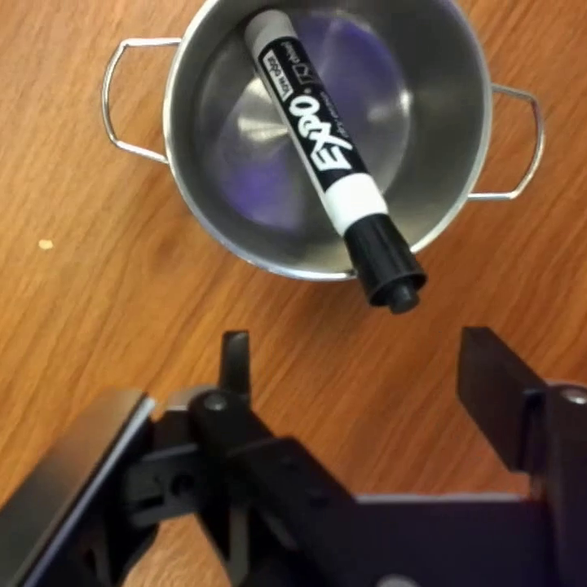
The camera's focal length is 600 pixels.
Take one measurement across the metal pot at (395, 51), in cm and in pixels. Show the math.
Real size ≈ 17.4 cm
Edges: (112, 140), (543, 140)
Size in pixels = 543 − 112 = 431 px
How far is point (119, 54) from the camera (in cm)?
22.2
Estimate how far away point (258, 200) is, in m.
0.24
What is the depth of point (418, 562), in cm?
7.6
